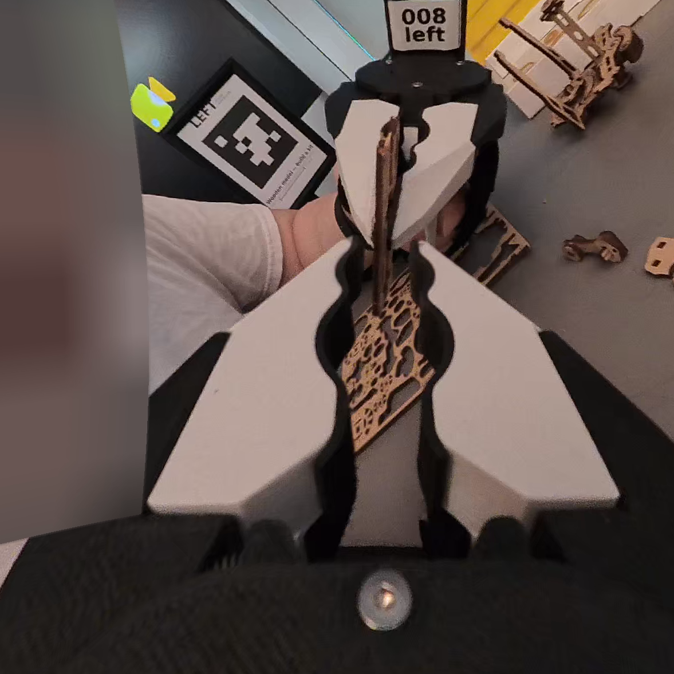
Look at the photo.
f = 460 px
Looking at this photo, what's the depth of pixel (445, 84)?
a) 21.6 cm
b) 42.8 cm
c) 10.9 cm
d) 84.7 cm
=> a
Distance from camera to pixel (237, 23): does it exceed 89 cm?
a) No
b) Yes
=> b
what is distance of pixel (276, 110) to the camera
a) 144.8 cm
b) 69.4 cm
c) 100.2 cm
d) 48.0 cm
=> c
